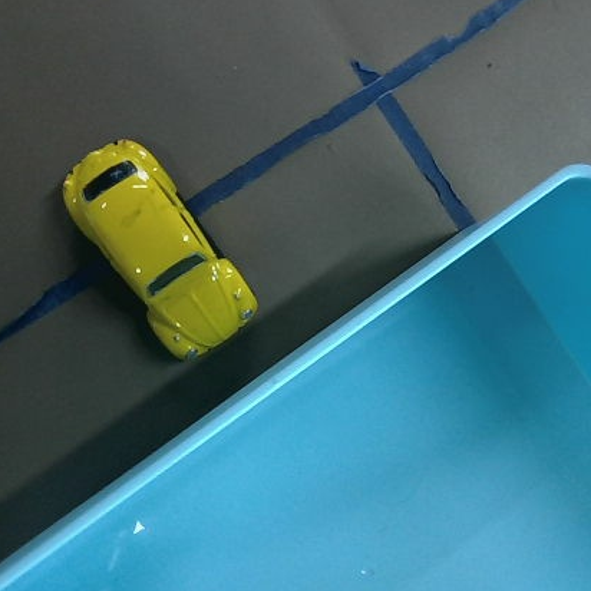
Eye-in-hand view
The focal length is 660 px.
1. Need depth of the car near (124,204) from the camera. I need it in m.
0.294
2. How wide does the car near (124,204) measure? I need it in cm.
4.2
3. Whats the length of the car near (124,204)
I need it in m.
0.105
